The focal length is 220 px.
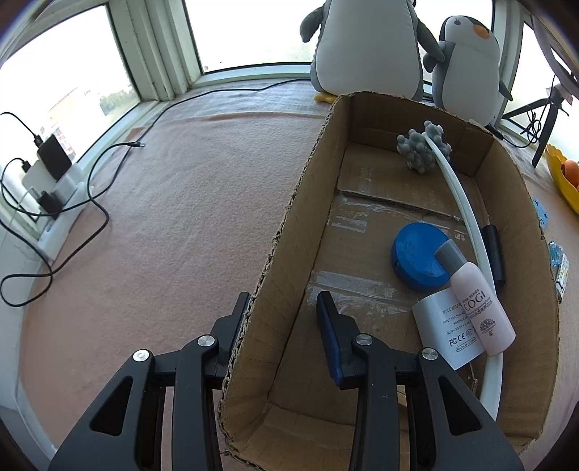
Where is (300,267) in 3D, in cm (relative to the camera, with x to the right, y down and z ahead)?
(0.9, 1.4, 12.1)

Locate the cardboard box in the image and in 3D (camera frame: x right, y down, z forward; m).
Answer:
[290, 232], at (0.002, -0.004, 0.099)

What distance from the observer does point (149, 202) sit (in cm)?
20.6

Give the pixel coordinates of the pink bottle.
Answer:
[477, 303]

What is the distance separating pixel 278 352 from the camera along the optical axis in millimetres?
109

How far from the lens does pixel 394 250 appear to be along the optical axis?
0.14 metres

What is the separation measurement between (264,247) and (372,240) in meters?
0.08

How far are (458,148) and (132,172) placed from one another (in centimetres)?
39.6

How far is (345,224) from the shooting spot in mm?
162

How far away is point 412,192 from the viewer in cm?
17.0

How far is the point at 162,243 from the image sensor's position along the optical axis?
175 mm

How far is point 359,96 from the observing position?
0.562ft

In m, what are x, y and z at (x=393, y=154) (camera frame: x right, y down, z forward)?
(0.113, -0.091, 0.200)

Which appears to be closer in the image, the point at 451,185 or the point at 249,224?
the point at 451,185

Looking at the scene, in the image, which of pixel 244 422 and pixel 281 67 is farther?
pixel 281 67

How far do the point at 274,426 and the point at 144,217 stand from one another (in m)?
0.21

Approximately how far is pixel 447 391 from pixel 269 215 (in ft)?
0.53

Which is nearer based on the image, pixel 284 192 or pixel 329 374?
pixel 329 374

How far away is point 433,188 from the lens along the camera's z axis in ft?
0.56
